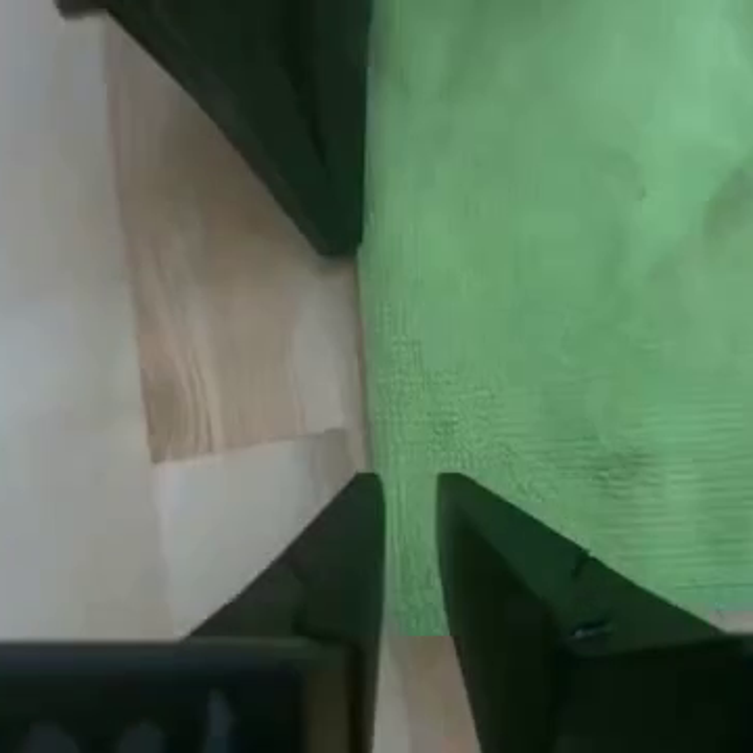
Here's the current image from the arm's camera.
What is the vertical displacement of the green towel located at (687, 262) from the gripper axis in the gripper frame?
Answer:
2.7 cm up
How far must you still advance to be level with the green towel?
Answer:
approx. 5.4 cm
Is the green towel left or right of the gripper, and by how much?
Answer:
6.6 cm right
